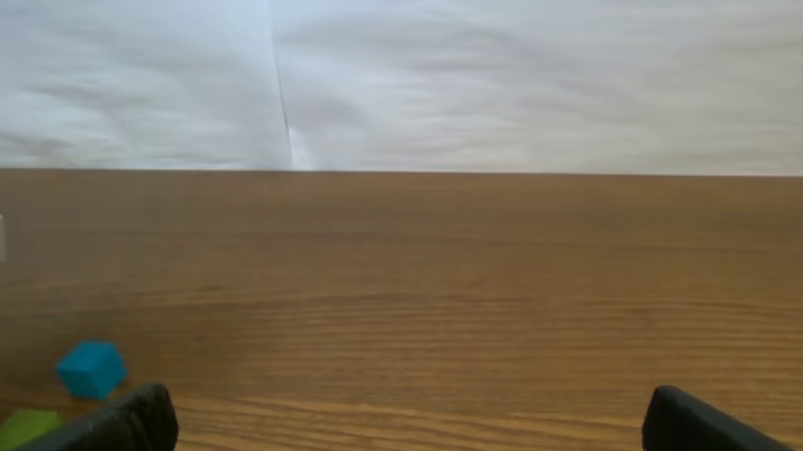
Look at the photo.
### Were the small blue cube at (91, 372) dragged directly toward the gripper, would it drift left or right in this view?
right

### A vertical line starts at the photo's centre and slides sideways. To cross the green cube at (29, 423) before reaching a side edge, which way should it slide, left or right?
left

### With x growing to the right, is centre_x minus the green cube at (29, 423)'s x less than zero?
no

### The small blue cube at (91, 372) would fall on which page of a book spread, left or right, if the image is printed as-is?
left

